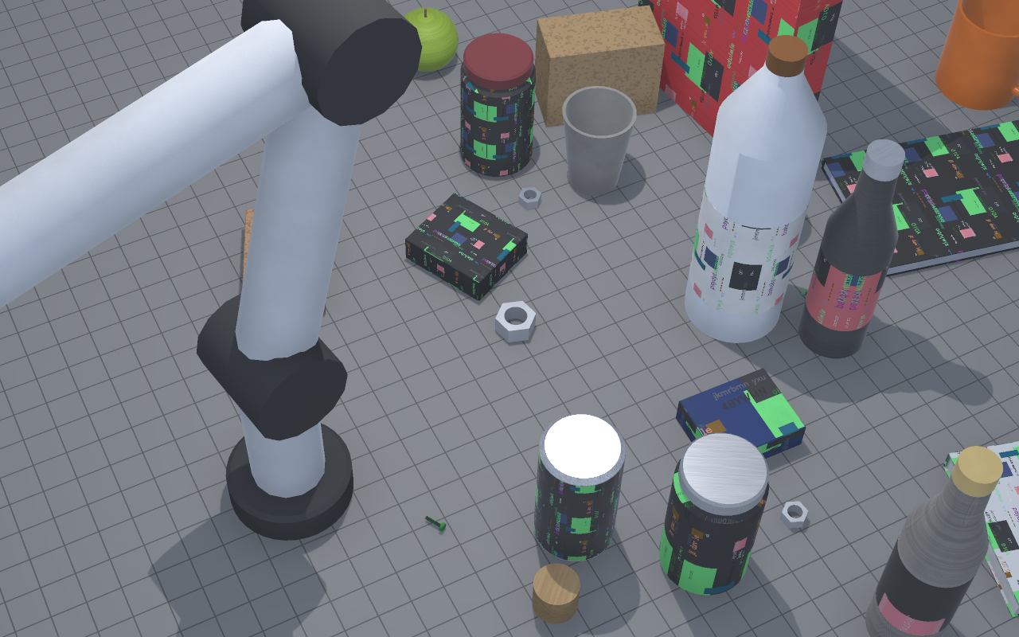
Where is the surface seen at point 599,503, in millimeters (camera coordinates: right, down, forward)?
(69, 141, 1176)

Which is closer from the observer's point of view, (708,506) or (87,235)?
(87,235)

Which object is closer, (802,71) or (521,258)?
(802,71)

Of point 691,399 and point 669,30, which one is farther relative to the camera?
point 669,30

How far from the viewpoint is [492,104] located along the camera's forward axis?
1423mm

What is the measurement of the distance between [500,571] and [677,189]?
0.456 metres

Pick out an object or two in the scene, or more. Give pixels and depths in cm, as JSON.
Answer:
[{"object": "nut", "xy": [529, 193], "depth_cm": 148.7}, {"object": "cup", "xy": [597, 153], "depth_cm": 143.7}]

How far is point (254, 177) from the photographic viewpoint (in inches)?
58.97

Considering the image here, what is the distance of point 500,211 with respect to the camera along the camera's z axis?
4.850 feet

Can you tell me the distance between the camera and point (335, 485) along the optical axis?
1.242 m

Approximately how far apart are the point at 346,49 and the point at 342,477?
1.464 ft

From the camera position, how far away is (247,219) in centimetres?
142.8

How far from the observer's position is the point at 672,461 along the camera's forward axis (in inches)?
51.41

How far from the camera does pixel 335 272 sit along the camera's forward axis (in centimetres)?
142.6

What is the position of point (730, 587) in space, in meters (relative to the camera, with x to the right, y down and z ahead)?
(0.175, 0.213, 1.222)

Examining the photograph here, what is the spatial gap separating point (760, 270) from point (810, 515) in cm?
21.0

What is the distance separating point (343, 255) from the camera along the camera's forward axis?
1.439 m

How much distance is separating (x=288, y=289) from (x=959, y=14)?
81.3 centimetres
